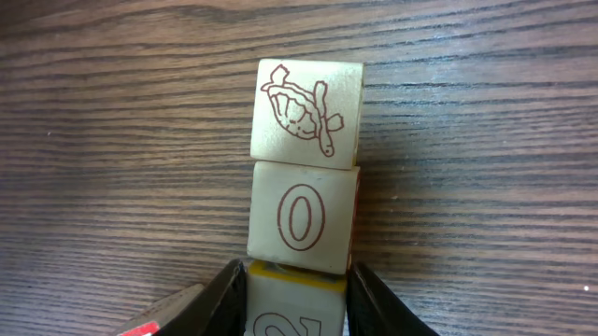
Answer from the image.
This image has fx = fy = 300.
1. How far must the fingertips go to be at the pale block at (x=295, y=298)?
0.3 in
